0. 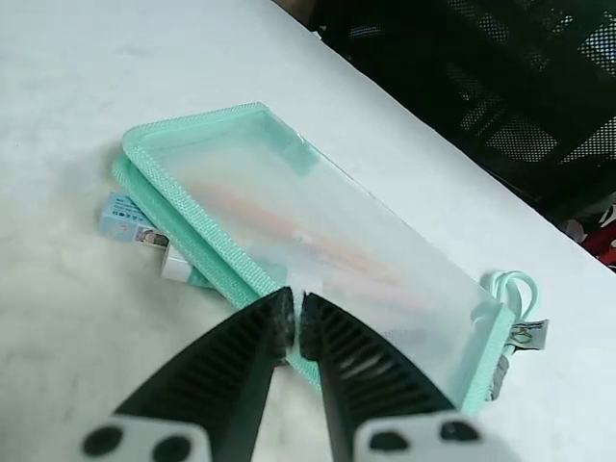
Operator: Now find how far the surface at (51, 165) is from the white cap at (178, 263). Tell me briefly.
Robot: Around 87 millimeters.
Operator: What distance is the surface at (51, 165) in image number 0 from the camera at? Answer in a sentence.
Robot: The camera is 218 millimeters from the surface at (51, 165) in image number 0.
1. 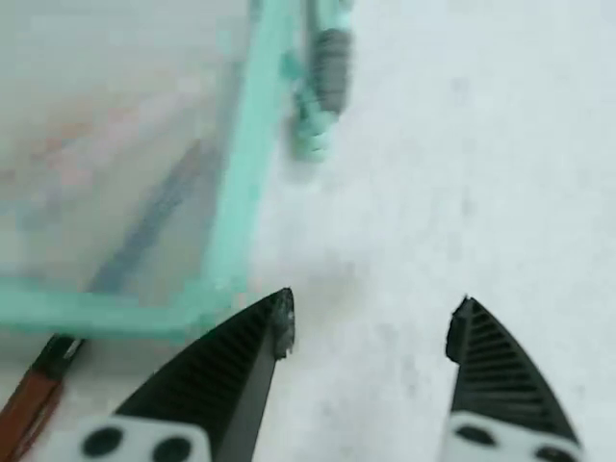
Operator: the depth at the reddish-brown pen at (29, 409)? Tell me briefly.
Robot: 161 millimeters from the camera.
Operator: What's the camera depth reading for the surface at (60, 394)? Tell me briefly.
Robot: Roughly 170 millimeters.
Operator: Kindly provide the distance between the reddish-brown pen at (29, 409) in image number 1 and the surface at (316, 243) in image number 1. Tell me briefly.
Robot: Around 125 millimeters.
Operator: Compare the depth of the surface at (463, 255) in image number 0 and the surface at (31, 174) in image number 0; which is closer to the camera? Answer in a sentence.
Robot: The surface at (31, 174) in image number 0 is closer.
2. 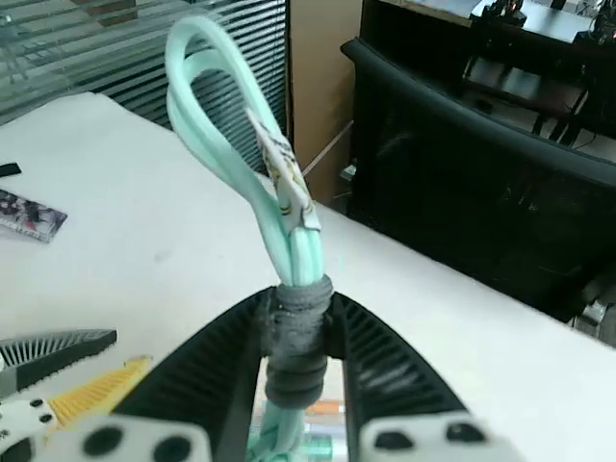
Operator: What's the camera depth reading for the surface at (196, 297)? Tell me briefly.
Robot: Around 482 millimeters.
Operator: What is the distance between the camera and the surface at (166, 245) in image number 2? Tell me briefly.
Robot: Somewhere near 528 millimeters.
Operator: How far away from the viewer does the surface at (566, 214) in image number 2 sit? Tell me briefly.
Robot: Looks like 583 millimeters.
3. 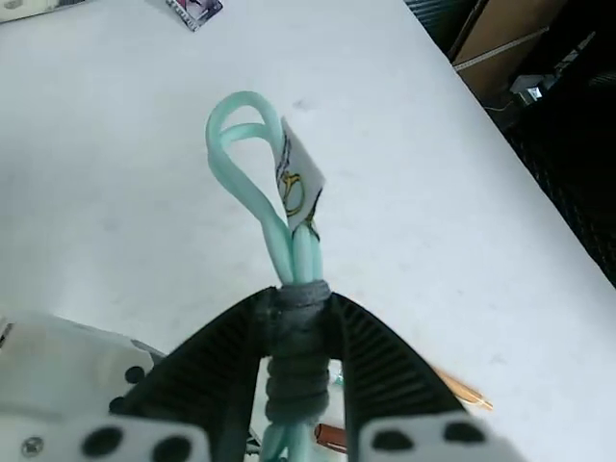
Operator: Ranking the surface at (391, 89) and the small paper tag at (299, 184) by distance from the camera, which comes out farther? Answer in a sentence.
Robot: The surface at (391, 89) is further.
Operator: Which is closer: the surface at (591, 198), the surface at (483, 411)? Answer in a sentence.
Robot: The surface at (483, 411) is nearer.
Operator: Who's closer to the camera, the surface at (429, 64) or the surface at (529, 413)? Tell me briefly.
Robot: Should be the surface at (529, 413).
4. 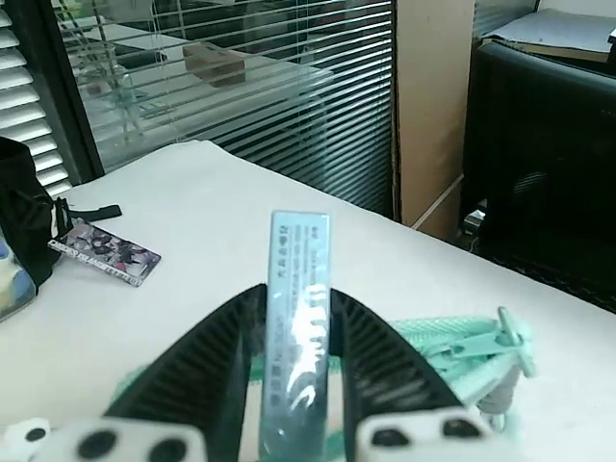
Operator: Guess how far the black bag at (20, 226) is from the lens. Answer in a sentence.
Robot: It's 398 millimeters away.
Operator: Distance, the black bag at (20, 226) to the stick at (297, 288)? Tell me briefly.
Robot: About 381 millimeters apart.
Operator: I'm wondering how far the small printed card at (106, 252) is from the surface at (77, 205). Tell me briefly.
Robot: Somewhere around 152 millimeters.
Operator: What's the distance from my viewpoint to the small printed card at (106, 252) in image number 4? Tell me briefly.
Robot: 452 millimeters, roughly.
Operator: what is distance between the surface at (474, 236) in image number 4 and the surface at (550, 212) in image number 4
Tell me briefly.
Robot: approx 182 millimeters
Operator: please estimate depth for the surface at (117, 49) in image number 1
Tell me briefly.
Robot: Roughly 195 millimeters.
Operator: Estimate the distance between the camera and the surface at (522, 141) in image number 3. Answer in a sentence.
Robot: The surface at (522, 141) in image number 3 sits about 661 millimeters away.
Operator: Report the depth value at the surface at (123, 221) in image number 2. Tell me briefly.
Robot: 544 millimeters or so.
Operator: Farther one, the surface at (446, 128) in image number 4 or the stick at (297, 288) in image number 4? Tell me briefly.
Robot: The surface at (446, 128) in image number 4, by depth.
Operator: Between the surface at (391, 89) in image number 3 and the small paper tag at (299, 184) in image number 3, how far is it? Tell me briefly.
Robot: Just about 382 millimeters.
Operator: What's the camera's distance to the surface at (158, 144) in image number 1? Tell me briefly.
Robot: 189 millimeters from the camera.
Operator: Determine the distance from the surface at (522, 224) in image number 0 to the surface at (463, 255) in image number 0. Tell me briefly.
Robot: 106 millimeters
